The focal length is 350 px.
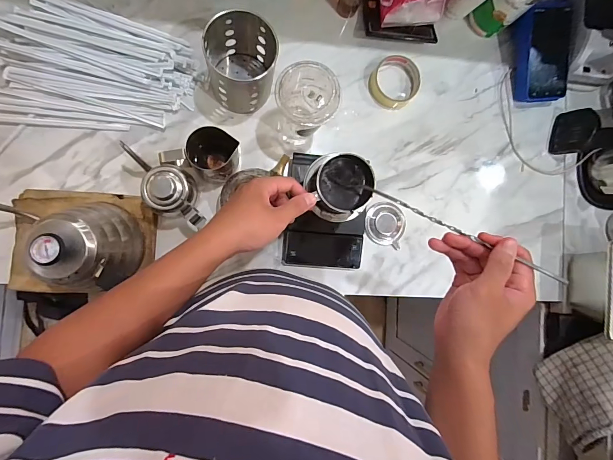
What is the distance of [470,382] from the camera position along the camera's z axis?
344 millimetres

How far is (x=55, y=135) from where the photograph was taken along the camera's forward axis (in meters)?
0.525

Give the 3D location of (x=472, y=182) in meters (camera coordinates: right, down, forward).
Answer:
(0.299, -0.087, 0.645)

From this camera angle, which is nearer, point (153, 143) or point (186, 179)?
point (186, 179)

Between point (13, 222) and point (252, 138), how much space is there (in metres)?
0.390

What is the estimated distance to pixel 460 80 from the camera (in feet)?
2.104

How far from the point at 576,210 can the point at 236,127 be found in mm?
648

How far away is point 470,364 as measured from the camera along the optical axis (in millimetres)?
342

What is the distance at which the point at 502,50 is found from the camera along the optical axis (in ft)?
2.155

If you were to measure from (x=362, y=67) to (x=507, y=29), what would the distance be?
0.284 m

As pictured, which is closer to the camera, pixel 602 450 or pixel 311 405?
pixel 311 405

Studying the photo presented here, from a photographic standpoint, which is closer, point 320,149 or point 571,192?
point 320,149

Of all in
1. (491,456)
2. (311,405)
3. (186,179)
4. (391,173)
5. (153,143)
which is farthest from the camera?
(391,173)

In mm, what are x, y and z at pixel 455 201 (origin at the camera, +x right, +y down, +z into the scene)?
(267, -52, 638)

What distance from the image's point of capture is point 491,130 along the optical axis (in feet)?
2.155

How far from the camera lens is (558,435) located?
0.664 m

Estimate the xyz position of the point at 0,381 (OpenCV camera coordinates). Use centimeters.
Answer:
(-24.7, 12.2, 27.4)

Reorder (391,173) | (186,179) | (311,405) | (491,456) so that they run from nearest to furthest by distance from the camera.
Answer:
(311,405) → (491,456) → (186,179) → (391,173)

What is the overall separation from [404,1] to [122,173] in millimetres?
529

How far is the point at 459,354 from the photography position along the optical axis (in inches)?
13.63

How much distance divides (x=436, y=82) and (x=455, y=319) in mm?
461

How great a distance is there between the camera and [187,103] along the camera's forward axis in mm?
562

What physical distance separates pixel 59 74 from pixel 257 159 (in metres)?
0.326
